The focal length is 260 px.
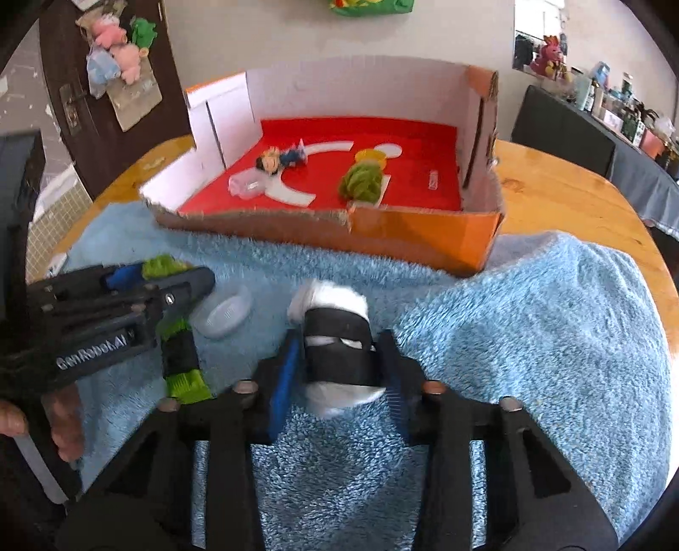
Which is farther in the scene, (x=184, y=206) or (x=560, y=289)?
(x=184, y=206)

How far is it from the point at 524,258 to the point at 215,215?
0.189 metres

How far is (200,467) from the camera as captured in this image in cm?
8.7

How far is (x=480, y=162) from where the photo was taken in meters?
0.165

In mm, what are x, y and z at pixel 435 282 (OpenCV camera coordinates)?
(52, 6, 133)

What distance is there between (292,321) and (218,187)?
188 mm

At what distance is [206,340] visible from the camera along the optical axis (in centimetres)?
13.6

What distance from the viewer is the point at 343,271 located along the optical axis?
14.7cm

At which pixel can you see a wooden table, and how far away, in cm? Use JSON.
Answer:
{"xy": [552, 191], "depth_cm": 21.7}

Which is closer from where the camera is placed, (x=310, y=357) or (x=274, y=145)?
(x=310, y=357)

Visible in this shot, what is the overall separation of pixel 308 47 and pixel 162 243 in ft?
3.924

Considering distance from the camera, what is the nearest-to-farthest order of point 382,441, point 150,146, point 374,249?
point 382,441 < point 374,249 < point 150,146

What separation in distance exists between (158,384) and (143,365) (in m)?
0.021

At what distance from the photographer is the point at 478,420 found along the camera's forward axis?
63 mm

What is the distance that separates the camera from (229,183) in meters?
0.214

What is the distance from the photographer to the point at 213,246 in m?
0.174

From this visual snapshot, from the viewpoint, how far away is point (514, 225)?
0.182 metres

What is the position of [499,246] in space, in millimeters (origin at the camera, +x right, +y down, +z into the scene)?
(116, -17, 161)
